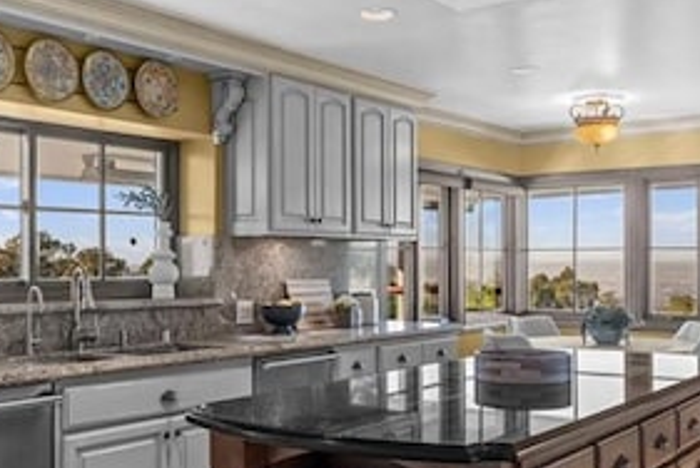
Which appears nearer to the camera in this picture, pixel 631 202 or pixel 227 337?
pixel 227 337

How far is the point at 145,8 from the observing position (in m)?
4.19

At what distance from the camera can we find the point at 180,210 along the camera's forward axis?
5064 mm

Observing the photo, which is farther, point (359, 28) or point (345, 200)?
point (345, 200)

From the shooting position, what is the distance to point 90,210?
4.61m

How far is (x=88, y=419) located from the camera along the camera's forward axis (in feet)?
11.5

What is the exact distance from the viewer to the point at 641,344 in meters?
6.98

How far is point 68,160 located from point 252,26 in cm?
111

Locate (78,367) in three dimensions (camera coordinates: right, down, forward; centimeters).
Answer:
(-102, 50, 344)

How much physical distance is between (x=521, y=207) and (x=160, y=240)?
4096 mm

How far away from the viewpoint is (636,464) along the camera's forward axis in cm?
258

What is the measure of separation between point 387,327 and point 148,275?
156 cm

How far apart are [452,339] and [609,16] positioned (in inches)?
88.5

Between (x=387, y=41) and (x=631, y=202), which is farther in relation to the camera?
(x=631, y=202)

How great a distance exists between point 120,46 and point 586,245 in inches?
187

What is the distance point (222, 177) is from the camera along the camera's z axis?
503cm

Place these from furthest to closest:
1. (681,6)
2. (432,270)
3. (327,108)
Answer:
(432,270)
(327,108)
(681,6)

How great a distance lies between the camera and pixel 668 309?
7362mm

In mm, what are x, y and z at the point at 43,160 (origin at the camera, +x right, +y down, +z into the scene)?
(-1448, -343, 4404)

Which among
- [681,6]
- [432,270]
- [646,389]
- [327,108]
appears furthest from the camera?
[432,270]

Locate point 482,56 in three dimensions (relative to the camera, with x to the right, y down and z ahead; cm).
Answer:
(73, -97, 512)

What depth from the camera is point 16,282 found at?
4.23 m

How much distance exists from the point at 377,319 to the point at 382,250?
1.65 ft
